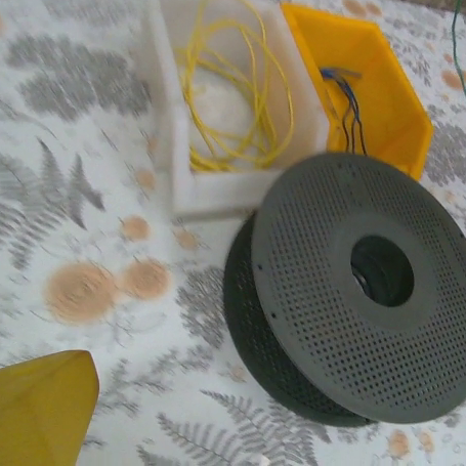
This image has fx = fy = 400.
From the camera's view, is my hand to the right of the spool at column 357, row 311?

No

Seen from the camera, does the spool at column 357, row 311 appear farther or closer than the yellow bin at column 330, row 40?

closer

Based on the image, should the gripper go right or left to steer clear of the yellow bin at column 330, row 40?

left

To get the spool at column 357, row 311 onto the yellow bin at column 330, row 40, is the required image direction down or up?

up

